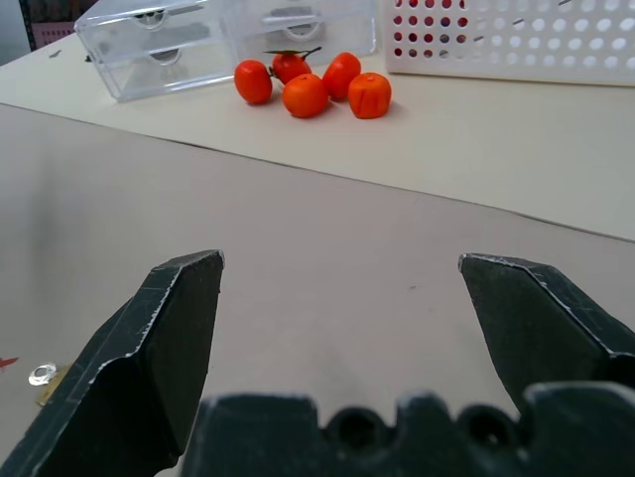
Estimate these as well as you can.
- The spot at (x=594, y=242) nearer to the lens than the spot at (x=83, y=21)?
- Yes
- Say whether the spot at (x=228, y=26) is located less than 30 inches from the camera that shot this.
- Yes
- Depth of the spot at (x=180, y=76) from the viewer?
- Maybe 17.6 inches.
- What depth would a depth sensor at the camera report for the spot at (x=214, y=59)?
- I'd estimate 17.2 inches.
